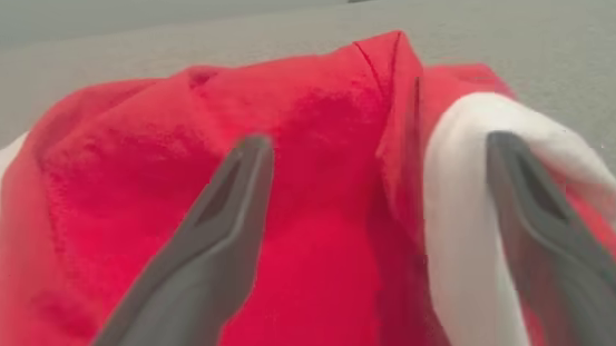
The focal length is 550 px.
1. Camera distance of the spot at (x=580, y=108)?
35.3 centimeters.
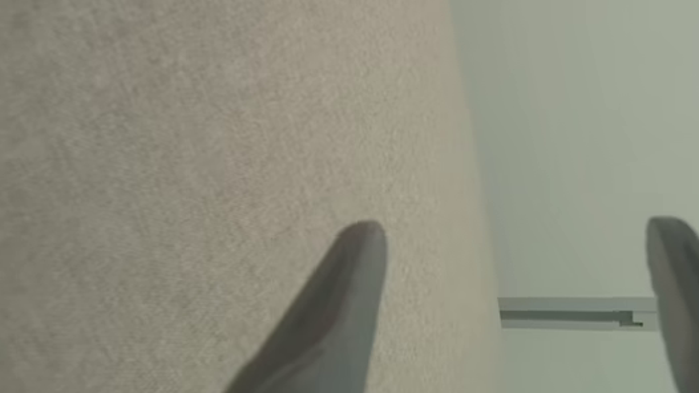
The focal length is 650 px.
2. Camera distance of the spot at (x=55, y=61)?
15.4 centimeters.
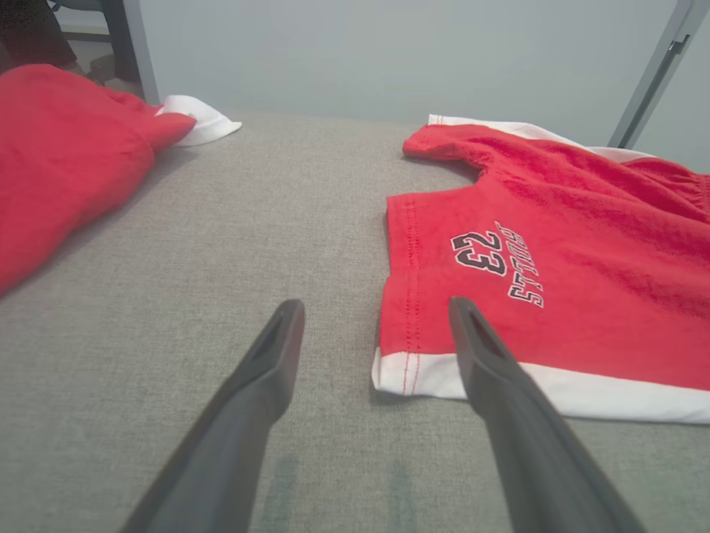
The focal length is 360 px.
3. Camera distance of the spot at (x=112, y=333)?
18.2 centimeters.
